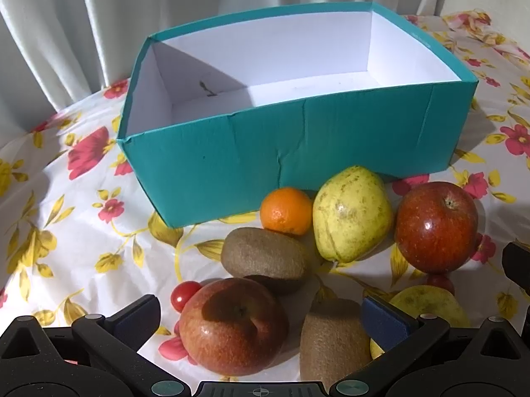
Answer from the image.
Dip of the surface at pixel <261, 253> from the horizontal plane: 14°
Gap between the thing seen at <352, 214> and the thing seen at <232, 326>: 51 millimeters
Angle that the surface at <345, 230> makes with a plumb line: 41°
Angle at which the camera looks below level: 52°
